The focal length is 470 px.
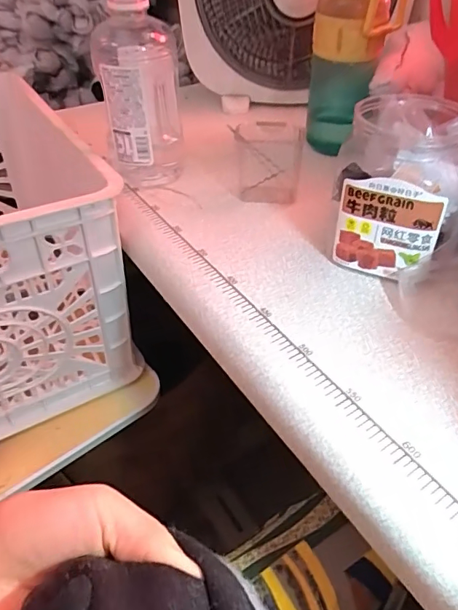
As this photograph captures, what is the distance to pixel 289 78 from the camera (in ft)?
2.33

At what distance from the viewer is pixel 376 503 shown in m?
0.28

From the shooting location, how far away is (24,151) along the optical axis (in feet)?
2.63

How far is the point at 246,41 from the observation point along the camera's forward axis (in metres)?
0.71

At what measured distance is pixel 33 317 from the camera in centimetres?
48.5

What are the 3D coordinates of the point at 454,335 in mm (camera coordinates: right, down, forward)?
(176, 24, 362)

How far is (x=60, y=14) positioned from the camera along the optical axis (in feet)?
2.99

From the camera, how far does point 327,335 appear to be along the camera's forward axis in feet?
1.20

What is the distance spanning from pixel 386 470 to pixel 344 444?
0.03 m

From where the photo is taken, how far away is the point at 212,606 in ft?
0.61

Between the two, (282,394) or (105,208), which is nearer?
(282,394)

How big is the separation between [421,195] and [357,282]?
0.313ft

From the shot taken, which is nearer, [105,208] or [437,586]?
[437,586]

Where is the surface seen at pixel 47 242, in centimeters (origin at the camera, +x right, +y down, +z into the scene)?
(-16.9, -5.8, 43.9)

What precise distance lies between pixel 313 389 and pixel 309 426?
1.06 inches

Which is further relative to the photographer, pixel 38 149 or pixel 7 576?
pixel 38 149

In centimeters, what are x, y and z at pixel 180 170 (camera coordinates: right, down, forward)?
(-5.9, -16.6, 57.2)

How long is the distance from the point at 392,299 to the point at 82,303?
31.9 cm

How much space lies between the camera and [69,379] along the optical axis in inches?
22.49

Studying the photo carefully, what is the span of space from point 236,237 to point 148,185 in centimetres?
15.5

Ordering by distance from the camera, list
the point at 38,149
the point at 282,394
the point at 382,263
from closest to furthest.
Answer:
the point at 282,394 → the point at 382,263 → the point at 38,149

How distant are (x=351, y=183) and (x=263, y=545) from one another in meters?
0.32

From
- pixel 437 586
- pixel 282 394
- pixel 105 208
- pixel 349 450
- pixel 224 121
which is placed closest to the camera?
pixel 437 586
